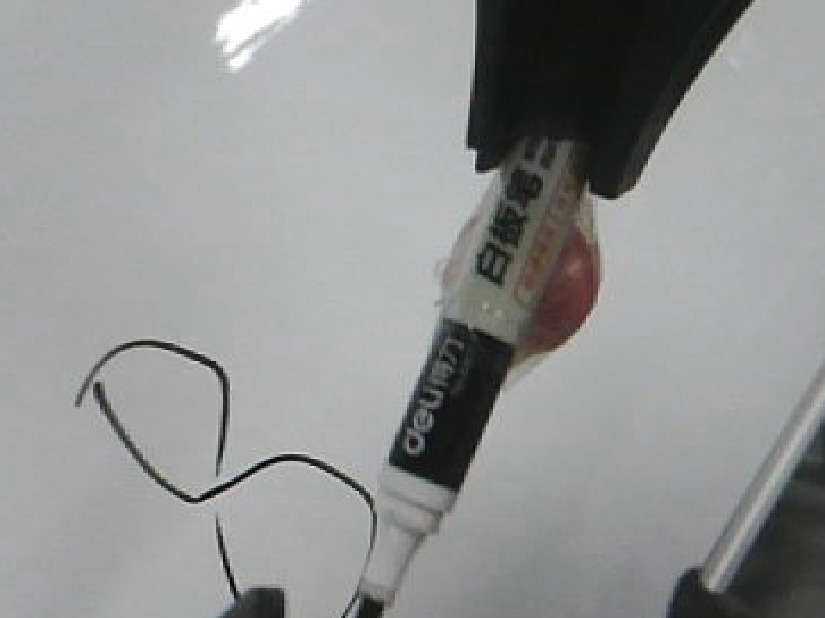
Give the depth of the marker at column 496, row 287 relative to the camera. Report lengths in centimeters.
19.5
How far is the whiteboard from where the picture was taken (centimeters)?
36.9
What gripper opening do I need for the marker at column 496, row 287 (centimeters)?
1.4
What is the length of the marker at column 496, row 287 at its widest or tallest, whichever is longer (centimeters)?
8.7
